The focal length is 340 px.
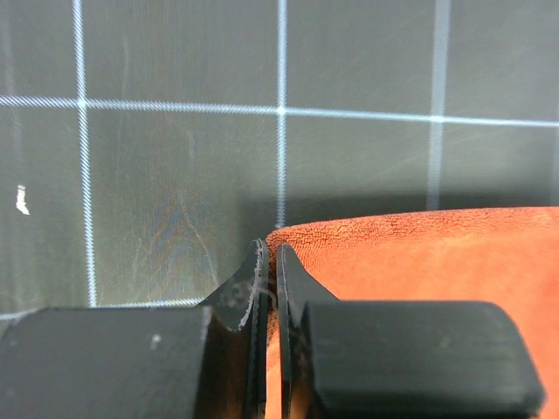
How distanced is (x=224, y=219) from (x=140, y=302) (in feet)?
0.214

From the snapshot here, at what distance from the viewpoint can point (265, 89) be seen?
194mm

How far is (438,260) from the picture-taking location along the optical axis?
0.198 m

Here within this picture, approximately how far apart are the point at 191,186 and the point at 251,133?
1.76 inches

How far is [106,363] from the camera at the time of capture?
3.0 cm

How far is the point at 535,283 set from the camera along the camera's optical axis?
0.759 feet

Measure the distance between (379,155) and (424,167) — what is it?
0.111 ft

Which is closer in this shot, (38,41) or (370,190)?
(38,41)

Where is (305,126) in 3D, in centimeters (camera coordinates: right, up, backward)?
(1.5, 5.0, -20.2)

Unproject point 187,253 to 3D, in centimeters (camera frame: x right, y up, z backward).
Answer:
(-5.2, -2.4, -19.3)

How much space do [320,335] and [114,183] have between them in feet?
0.569

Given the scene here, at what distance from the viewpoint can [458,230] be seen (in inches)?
7.51

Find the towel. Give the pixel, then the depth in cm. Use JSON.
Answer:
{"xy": [419, 257], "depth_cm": 19.3}

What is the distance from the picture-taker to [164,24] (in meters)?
0.178

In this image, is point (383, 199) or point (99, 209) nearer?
point (99, 209)

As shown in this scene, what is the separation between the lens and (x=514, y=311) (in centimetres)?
23.2

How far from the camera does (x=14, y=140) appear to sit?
16.7 centimetres

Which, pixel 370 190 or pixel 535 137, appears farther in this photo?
pixel 535 137
